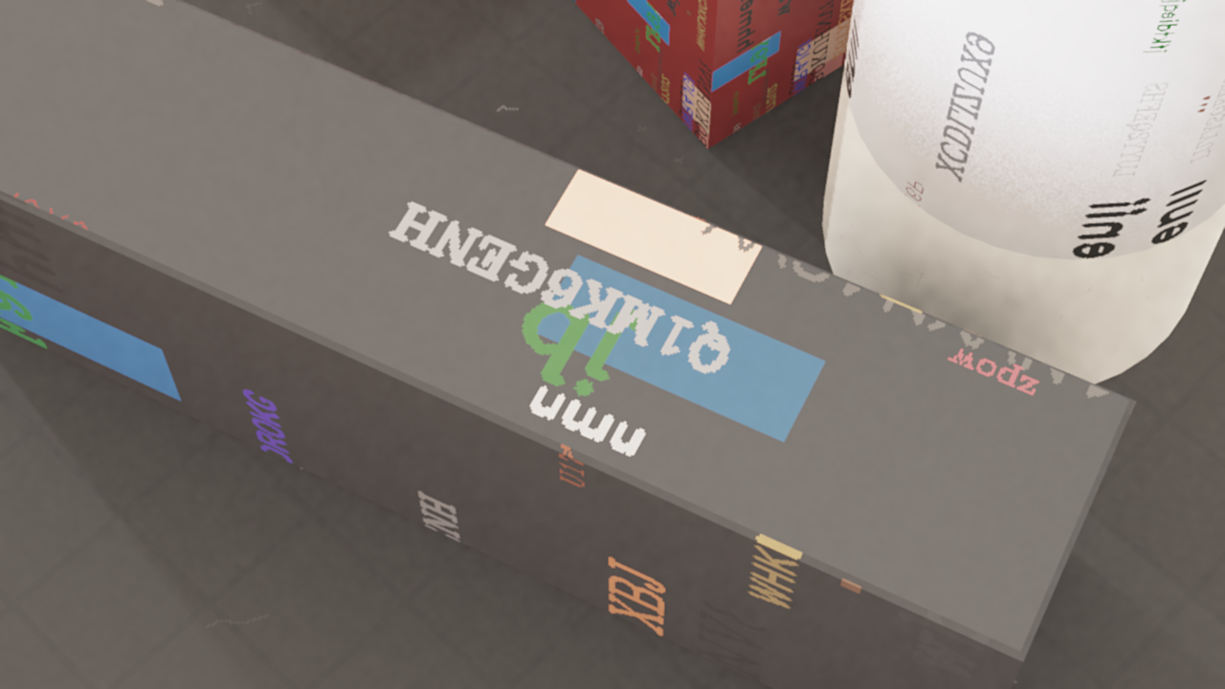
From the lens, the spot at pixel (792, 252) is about 345 millimeters away.
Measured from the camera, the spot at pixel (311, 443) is 315 millimeters away.
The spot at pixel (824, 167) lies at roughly 352 millimeters from the camera.
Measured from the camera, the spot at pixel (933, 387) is 279 millimeters away.
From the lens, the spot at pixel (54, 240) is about 297 millimeters away.
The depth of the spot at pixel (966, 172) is 288 millimeters.
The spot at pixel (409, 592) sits 317 millimeters from the camera.
